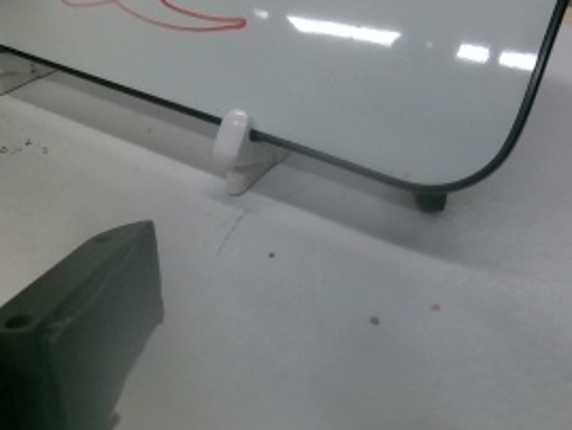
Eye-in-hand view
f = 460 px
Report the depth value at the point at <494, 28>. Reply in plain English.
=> The point at <494, 28> sits about 15.0 centimetres away.
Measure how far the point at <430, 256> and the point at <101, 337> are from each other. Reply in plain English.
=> approx 13.3 centimetres
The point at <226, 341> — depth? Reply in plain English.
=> It's 15.4 centimetres away.
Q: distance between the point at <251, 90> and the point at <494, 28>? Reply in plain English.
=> I'd say 9.4 centimetres.
